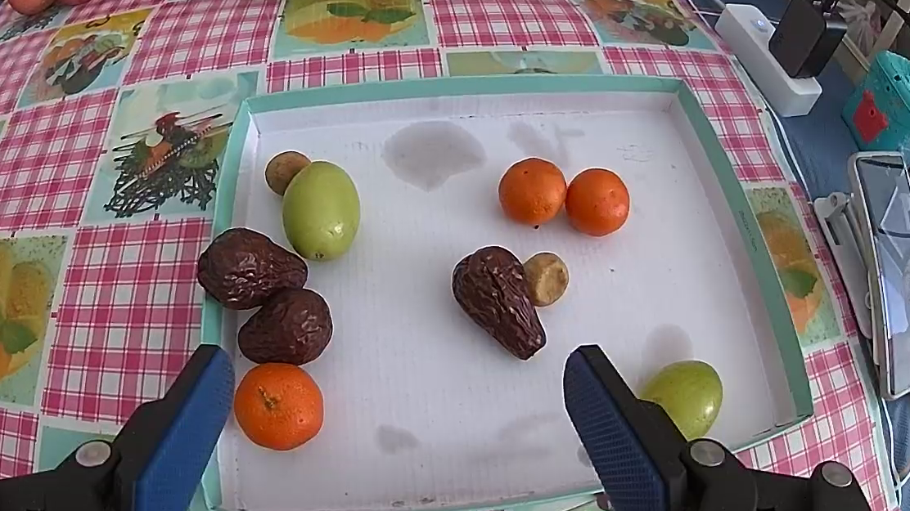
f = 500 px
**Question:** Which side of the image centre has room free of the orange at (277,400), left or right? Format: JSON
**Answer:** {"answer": "right"}

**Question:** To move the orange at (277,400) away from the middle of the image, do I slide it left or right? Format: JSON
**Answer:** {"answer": "left"}

